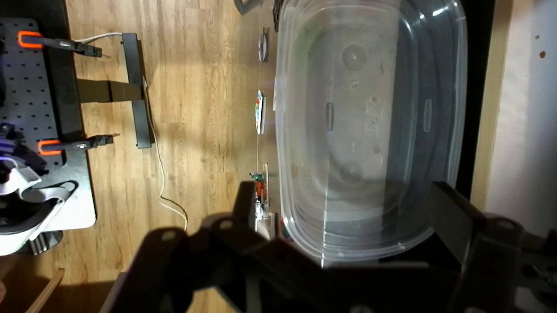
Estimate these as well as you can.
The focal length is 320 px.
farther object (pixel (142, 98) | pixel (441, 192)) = pixel (142, 98)
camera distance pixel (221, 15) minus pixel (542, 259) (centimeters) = 167.6
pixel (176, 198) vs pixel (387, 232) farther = pixel (176, 198)
